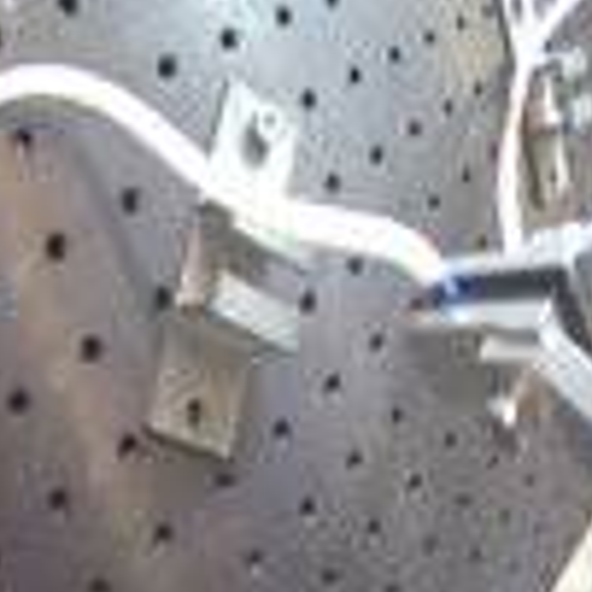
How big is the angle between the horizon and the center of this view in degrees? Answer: 54
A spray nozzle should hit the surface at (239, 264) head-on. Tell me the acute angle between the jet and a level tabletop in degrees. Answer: 90
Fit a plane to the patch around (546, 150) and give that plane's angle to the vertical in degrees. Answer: 89
